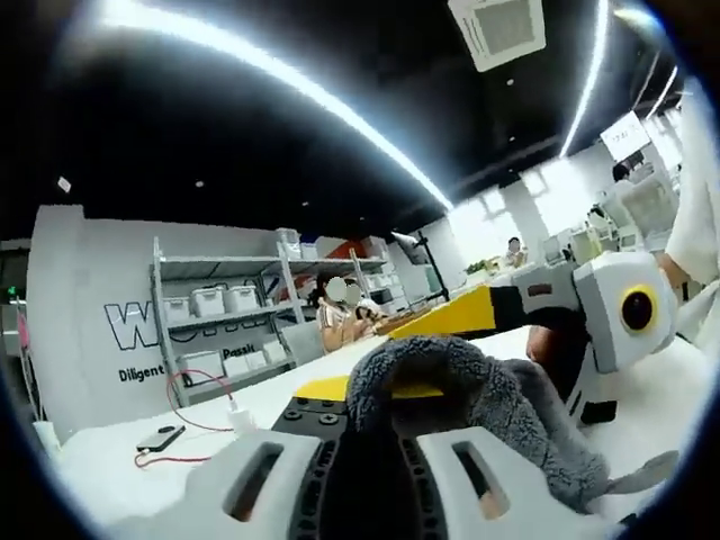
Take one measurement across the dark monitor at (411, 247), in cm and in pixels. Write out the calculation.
Actual size ~ 35.0 cm
Opposite edges: (402, 234), (423, 264)
Size in pixels = sqrt((423 - 402)**2 + (264 - 234)**2) = 37 px
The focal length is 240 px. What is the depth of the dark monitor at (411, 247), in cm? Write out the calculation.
Distance = focal length * actual size / size in pixels = 240 * 35.0 / 37 = 227.0 cm
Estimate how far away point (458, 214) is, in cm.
574.8
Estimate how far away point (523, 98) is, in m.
2.096
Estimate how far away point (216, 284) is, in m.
2.410
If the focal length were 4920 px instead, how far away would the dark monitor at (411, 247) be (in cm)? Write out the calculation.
Distance = focal length * actual size / size in pixels = 4920 * 35.0 / 37 = 4654.1 cm
